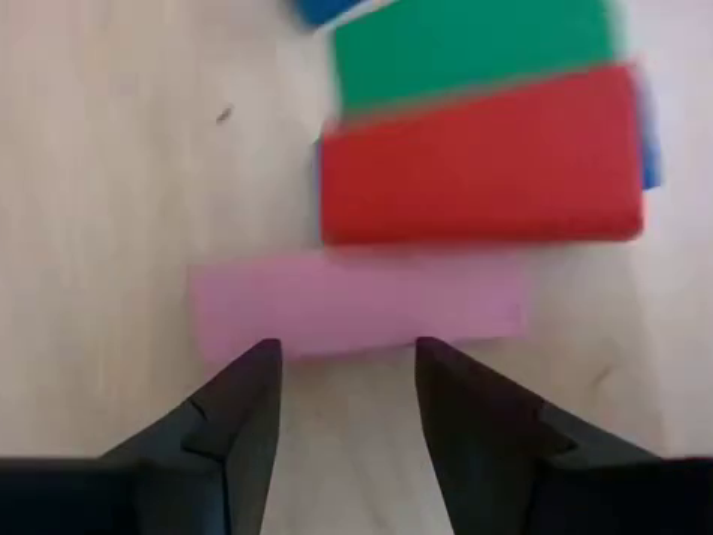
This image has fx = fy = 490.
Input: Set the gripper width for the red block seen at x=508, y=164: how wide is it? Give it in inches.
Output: I'd estimate 1.2 inches.
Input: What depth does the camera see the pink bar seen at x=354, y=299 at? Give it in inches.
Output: Roughly 4.8 inches from the viewpoint.
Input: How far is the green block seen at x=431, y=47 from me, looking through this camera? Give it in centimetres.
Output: That's 11.8 centimetres.
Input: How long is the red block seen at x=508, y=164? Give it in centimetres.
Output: Somewhere around 6.2 centimetres.
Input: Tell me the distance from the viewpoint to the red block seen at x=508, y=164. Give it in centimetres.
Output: I'd estimate 9.7 centimetres.
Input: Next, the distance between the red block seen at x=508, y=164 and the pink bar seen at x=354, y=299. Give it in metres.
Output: That's roughly 0.047 metres.
